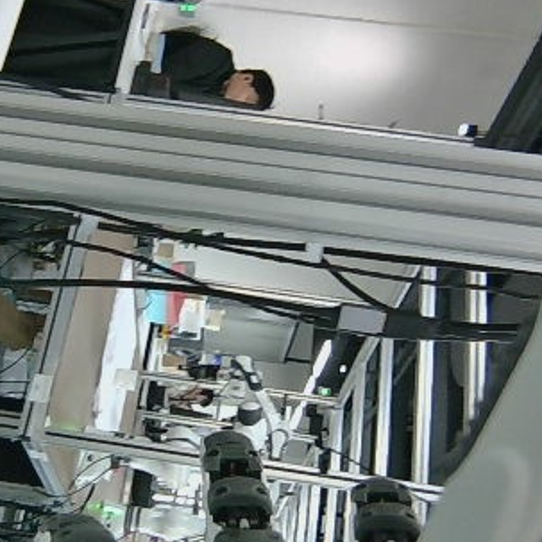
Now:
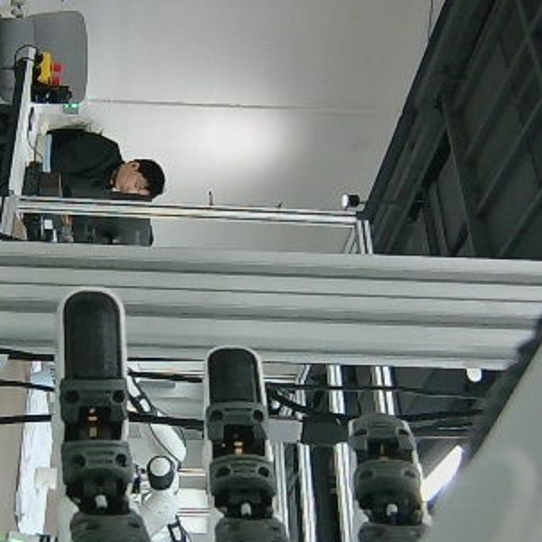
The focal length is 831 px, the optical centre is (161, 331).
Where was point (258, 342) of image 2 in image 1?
[350, 227]
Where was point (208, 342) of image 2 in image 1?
[299, 222]
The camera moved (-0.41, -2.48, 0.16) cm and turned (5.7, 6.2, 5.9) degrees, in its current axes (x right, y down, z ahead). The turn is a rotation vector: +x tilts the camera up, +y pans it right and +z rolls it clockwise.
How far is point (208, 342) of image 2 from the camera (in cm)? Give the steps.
Match in image 1: (299, 222)
Lens distortion: small
Without the rotation = (299, 222) rotated by (-5.7, -6.2, -5.9) degrees = (200, 297)
Shift in y = 297 - 342 = -45 px
Pixels from centre = 297 - 331 = -34 px
Depth = (focal length * move down - pixels from centre * move ahead) / shift = (831 * (-2.48) - (-34) * 0.16) / (-45) = (-2060.88 - (-5.44)) / (-45) = -2055.44 / (-45) = 45.7 cm
